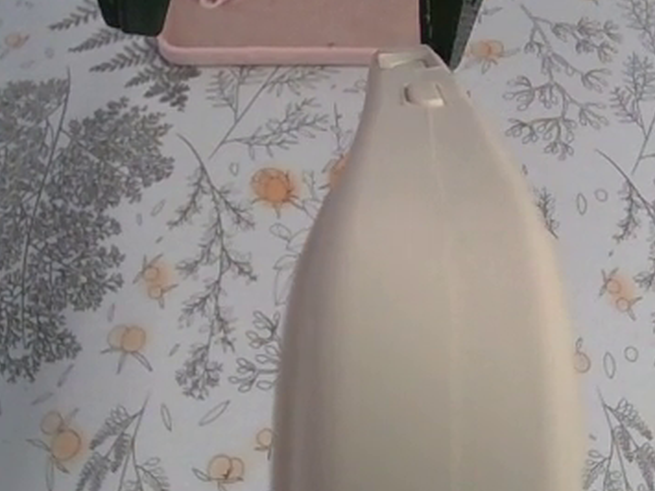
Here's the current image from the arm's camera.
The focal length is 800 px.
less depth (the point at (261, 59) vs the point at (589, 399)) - The point at (589, 399)
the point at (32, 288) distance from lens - 356 millimetres
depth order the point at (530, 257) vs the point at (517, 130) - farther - The point at (517, 130)
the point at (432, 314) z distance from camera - 64 millimetres
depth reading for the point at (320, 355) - 64 millimetres
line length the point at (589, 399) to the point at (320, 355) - 289 millimetres
